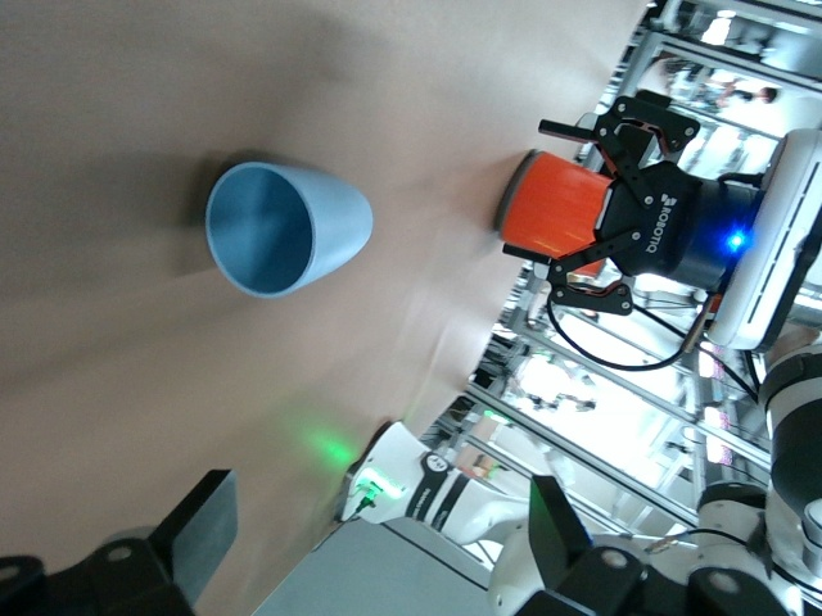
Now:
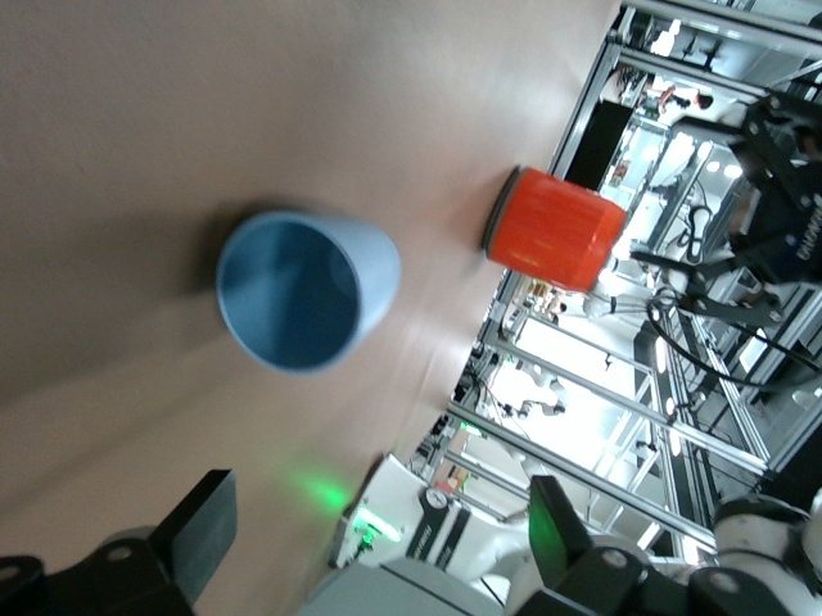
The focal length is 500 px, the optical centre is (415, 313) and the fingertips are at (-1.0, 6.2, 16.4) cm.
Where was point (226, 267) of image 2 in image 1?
[214, 206]
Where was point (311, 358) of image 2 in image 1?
[274, 288]
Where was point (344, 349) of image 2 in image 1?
[299, 286]
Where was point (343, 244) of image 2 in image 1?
[304, 192]
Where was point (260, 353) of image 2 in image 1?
[242, 284]
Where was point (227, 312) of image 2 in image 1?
[214, 246]
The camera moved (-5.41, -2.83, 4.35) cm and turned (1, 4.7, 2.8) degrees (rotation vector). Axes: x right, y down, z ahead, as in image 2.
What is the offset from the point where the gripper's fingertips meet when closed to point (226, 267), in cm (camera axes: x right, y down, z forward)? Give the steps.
Match in image 1: (214, 206)
Lens distortion: small
Corrected for the turn = (214, 206) rotated by (-1, -4.7, -2.8) degrees = (160, 223)
Shift in x = 160 - 226 = -66 px
Pixels from centre = 160 - 415 = -255 px
Depth = (focal length * move right - pixels from centre * move ahead) / shift = (500 * (-5.41) - (-255) * 4.35) / (-66) = (-2705 - (-1109.25)) / (-66) = -1595.75 / (-66) = 24.2 cm
Right of the camera = (x - centre x) * depth / focal length = (226 - 415) * 24.2 / 500 = -9.1 cm
Down from the camera = (y - centre y) * depth / focal length = (267 - 313) * 24.2 / 500 = -2.2 cm
From the fingertips = (right, down, depth) - fingertips = (-9.1, -2.2, 24.2) - (-1.0, 6.2, 16.4) = (-8.1, -8.4, 7.8) cm
Would closing now pinch that exact spot? no
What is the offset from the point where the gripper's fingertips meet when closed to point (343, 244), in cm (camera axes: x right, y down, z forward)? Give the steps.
Match in image 1: (304, 192)
Lens distortion: small
Corrected for the turn = (304, 192) rotated by (-1, -4.7, -2.8) degrees = (255, 205)
Shift in x = 255 - 343 = -88 px
Pixels from centre = 255 - 415 = -160 px
Depth = (focal length * move right - pixels from centre * move ahead) / shift = (500 * (-5.41) - (-160) * 4.35) / (-88) = (-2705 - (-696)) / (-88) = -2009 / (-88) = 22.8 cm
Right of the camera = (x - centre x) * depth / focal length = (343 - 415) * 22.8 / 500 = -3.3 cm
Down from the camera = (y - centre y) * depth / focal length = (244 - 313) * 22.8 / 500 = -3.1 cm
From the fingertips = (right, down, depth) - fingertips = (-3.3, -3.1, 22.8) - (-1.0, 6.2, 16.4) = (-2.3, -9.3, 6.4) cm
Would closing now pinch that exact spot? no
